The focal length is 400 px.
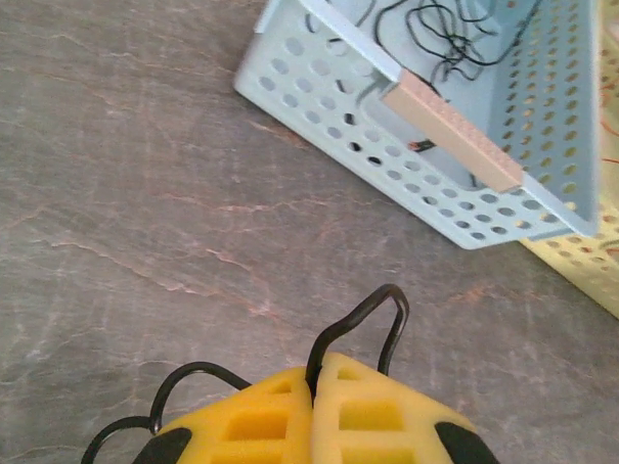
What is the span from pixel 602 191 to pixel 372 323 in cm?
15.7

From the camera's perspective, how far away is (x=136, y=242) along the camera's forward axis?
177 millimetres

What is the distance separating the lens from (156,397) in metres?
0.162

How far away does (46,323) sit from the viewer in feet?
0.502

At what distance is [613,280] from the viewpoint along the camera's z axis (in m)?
0.311

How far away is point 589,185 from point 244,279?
20.2 cm

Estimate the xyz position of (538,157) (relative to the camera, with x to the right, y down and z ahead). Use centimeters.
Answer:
(15.6, -5.1, 27.3)

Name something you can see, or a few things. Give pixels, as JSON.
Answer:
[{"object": "black cable", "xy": [392, 288]}]

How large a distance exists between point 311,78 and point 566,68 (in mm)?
223

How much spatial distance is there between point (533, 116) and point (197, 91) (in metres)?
0.243

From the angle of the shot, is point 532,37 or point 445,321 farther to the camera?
point 532,37

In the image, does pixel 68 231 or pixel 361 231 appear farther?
pixel 361 231

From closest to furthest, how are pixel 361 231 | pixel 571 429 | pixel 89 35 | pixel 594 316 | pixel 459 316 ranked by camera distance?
pixel 89 35, pixel 361 231, pixel 459 316, pixel 571 429, pixel 594 316

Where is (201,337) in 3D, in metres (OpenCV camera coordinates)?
(-0.049, 0.047, 0.180)

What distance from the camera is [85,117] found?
0.181 metres

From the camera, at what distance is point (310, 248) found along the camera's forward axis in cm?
22.2

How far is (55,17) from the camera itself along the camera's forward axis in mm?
186

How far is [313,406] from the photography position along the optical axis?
72mm
